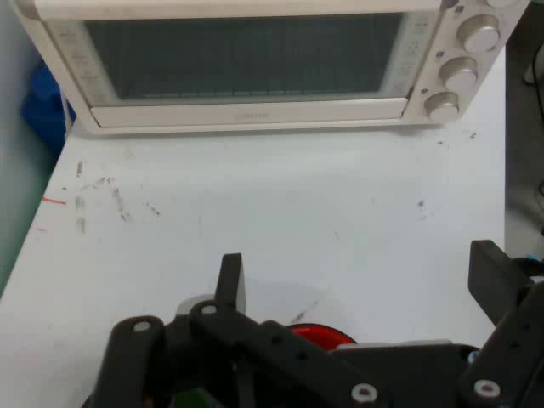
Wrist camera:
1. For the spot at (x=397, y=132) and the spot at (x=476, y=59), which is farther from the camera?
the spot at (x=397, y=132)
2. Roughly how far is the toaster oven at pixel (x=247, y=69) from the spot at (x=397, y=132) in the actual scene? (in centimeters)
25.6 centimetres
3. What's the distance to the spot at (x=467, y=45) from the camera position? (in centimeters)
54.9 centimetres
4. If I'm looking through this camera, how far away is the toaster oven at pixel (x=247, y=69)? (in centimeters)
59.3 centimetres
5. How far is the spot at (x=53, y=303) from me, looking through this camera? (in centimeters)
62.9 centimetres
